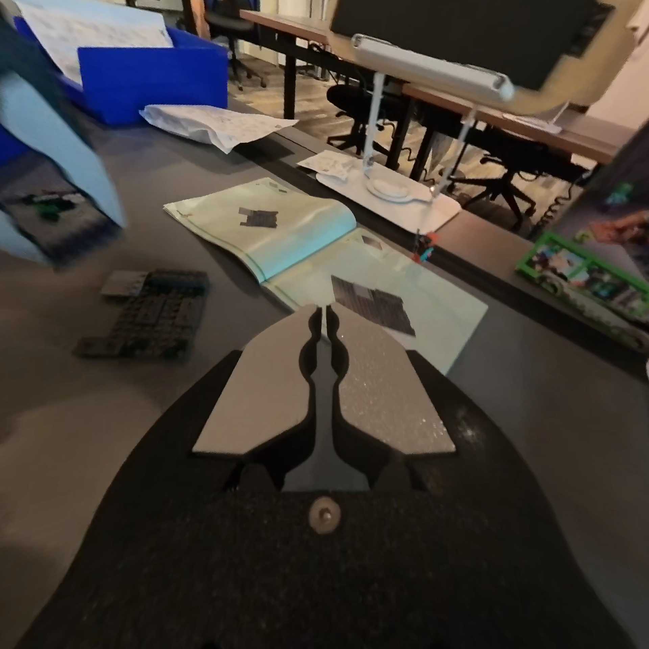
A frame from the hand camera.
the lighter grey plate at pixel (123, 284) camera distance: 0.259 m.
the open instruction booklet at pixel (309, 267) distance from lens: 0.314 m.
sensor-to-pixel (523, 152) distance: 1.297 m.
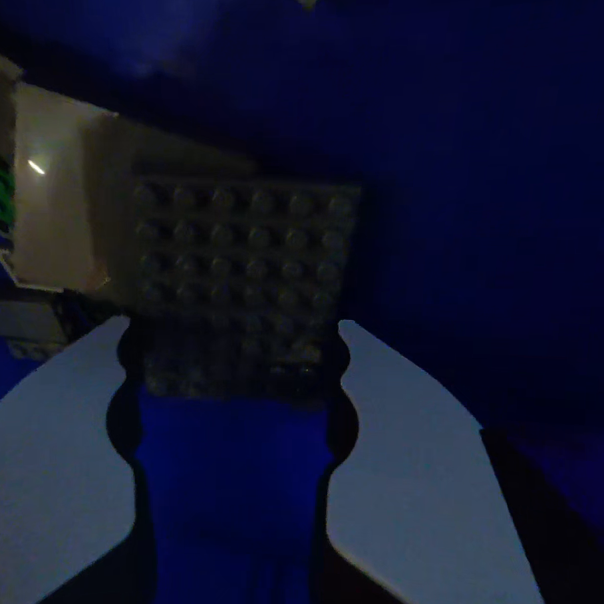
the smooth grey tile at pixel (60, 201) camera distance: 0.118 m.
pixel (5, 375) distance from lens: 0.165 m.
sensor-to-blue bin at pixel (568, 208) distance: 0.121 m.
